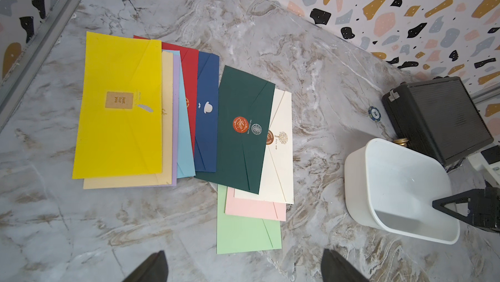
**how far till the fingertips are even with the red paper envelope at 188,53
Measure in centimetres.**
Estimated 32.6 cm.

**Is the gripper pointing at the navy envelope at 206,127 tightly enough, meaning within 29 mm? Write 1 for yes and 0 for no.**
0

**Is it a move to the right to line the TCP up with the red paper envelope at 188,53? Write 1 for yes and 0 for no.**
0

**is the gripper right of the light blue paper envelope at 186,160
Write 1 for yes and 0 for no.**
1

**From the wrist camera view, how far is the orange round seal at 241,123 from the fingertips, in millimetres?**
270 mm.

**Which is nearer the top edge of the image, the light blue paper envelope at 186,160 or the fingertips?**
The light blue paper envelope at 186,160 is closer to the top edge than the fingertips.

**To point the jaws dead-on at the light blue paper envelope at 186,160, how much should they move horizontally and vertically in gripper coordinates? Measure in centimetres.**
The gripper should go 9.1 cm to the left and 5.1 cm down.

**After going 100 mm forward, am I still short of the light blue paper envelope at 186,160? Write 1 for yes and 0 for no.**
1

